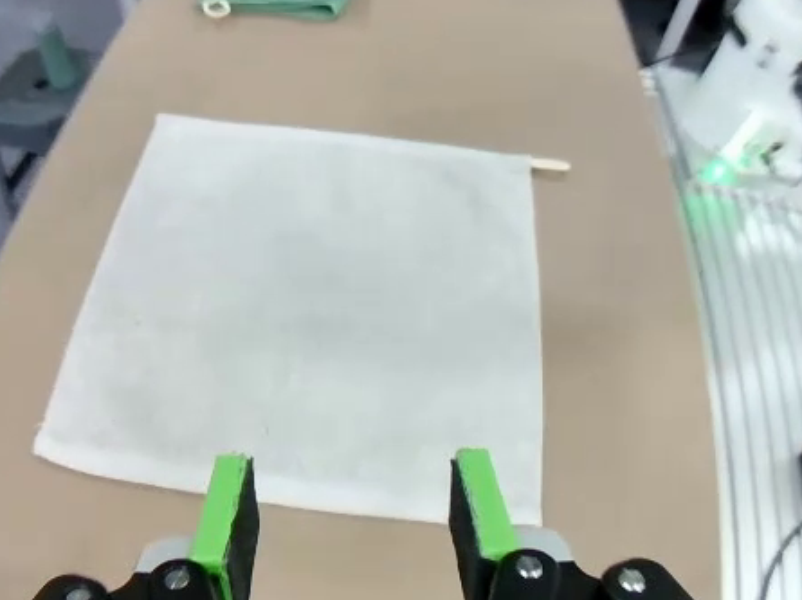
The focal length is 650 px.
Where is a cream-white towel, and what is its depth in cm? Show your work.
Position in the image: (312, 301)
Edges: (87, 294), (539, 345)
Apparent size = √((539 - 87)² + (345 - 294)²) = 455 px
Real size ≈ 35.4 cm
Depth = focal length × real size / apparent size = 650 × 35.4 / 455 = 50.6 cm
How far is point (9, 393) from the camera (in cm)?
44.5
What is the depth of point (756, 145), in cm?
74.4
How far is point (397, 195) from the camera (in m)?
0.55
